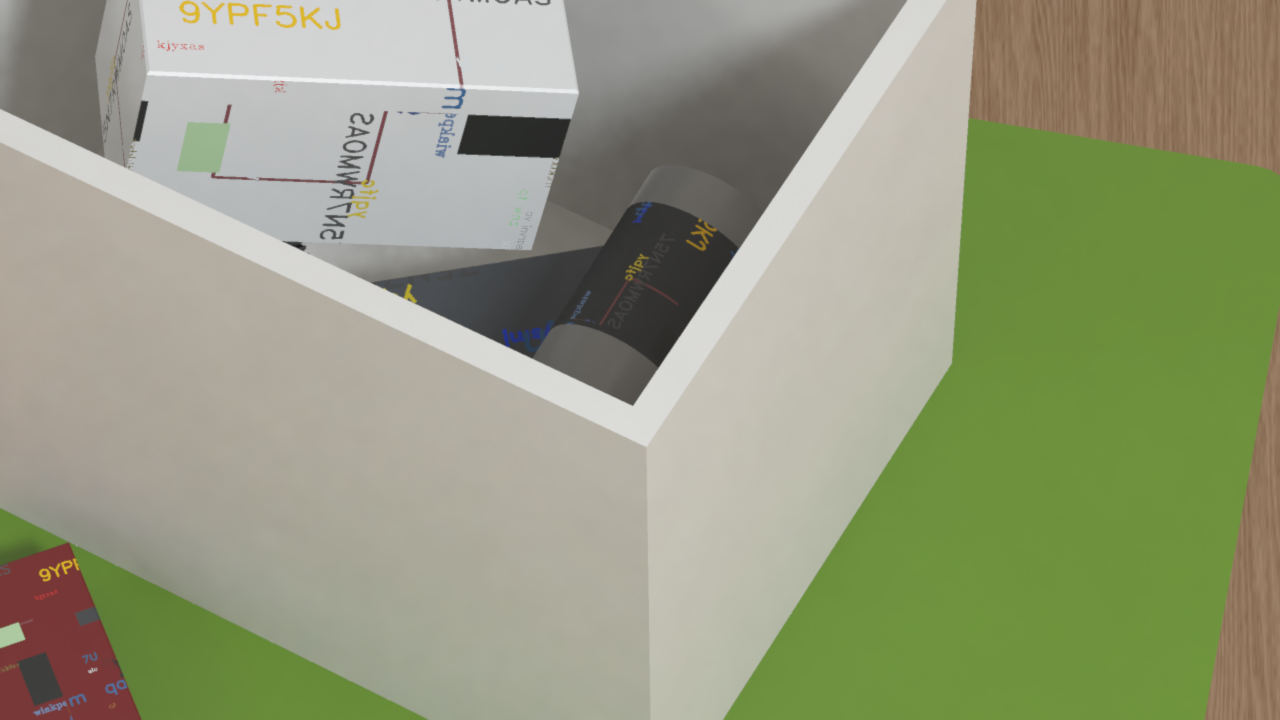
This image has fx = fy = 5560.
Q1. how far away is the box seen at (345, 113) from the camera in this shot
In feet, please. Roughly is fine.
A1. 5 feet

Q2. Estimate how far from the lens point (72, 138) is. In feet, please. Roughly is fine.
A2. 6 feet

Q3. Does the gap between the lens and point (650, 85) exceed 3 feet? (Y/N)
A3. Y

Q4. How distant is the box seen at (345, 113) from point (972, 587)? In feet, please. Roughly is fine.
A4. 1 foot

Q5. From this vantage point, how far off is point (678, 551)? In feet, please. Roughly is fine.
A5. 5 feet

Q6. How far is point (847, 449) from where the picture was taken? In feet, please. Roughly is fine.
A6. 6 feet

